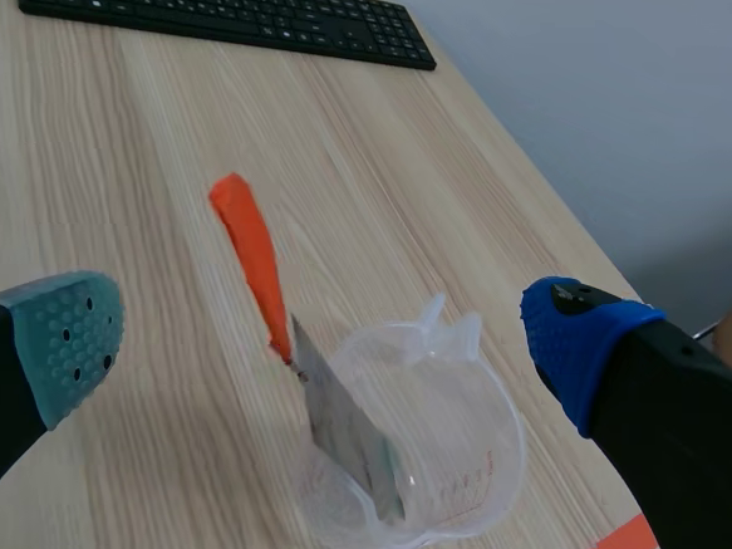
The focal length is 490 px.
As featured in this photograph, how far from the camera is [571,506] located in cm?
30.2

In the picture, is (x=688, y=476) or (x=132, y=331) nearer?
(x=688, y=476)

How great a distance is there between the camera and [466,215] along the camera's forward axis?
0.443 m

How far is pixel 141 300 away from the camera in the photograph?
277 millimetres

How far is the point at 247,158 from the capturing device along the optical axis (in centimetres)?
38.0

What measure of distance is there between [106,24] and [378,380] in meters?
0.370

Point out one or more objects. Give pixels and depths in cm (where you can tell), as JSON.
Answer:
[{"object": "flat black keyboard", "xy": [222, 13], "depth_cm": 46.4}, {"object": "clear plastic cup", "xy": [462, 422]}]

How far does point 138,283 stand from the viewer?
283 mm

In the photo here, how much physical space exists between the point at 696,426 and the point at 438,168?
42.1 cm

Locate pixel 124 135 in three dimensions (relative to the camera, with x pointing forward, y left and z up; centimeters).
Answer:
(34.7, 17.1, 9.9)

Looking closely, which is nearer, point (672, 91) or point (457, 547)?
point (457, 547)

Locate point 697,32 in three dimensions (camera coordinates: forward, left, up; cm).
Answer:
(60.1, -40.9, 29.9)

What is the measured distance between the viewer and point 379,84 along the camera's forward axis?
1.712 ft

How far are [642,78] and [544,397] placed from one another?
1.714 ft

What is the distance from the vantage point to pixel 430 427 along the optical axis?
30.0 cm

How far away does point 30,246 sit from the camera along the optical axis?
0.272 metres

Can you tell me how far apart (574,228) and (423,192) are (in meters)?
0.175
